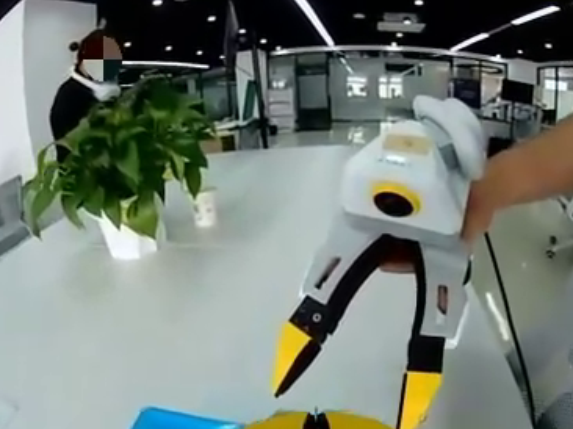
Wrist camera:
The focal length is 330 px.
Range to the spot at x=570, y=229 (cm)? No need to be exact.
About 225 cm.
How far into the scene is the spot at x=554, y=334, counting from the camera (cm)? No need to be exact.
About 25 cm.
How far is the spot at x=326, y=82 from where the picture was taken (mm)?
About 5772 mm.
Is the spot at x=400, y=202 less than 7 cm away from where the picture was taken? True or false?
False.
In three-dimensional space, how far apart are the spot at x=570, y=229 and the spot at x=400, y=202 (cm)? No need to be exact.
About 330 cm.
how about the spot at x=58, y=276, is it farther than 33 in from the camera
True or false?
False.
